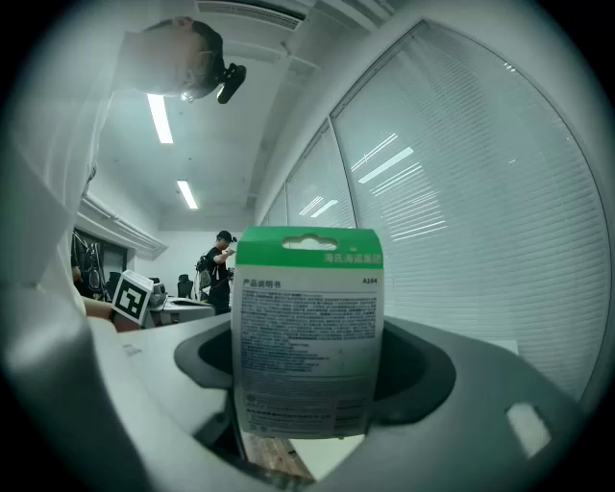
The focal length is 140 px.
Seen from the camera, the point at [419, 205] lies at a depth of 0.51m.
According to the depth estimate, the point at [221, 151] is 2.15m from the camera.
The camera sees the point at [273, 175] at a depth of 2.40m.
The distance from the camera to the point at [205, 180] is 2.83m.
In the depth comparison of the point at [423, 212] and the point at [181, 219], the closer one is the point at [423, 212].
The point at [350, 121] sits 0.81m from the camera.
